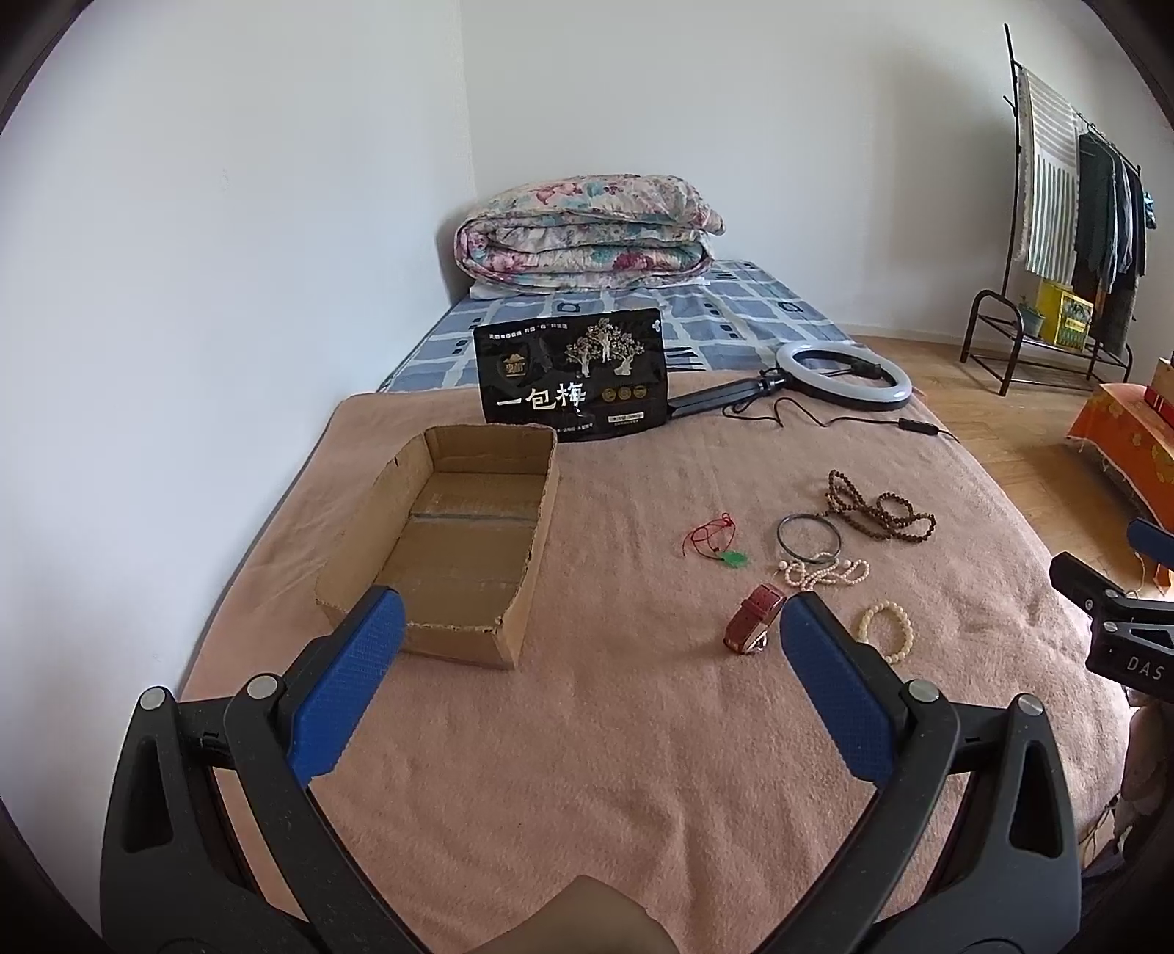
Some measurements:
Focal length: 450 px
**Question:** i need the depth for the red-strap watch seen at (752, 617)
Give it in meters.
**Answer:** 0.291 meters

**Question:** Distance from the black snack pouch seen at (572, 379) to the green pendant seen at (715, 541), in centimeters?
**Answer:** 26.7 centimeters

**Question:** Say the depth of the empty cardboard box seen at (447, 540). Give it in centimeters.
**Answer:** 43.2 centimeters

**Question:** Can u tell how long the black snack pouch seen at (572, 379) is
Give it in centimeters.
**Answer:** 23.6 centimeters

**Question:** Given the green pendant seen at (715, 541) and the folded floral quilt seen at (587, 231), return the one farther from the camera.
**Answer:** The folded floral quilt

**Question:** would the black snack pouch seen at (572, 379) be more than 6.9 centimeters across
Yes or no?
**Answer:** Yes

